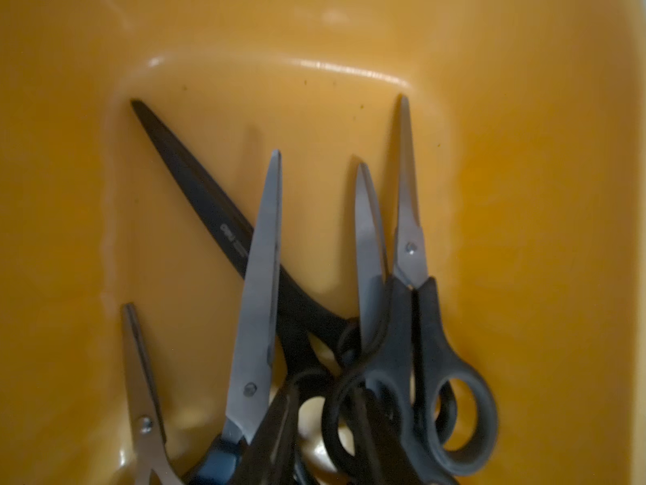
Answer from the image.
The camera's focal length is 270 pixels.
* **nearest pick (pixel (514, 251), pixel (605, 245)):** Pixel (605, 245)
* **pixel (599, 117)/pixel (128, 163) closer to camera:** Pixel (599, 117)
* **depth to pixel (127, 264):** 11.2 cm
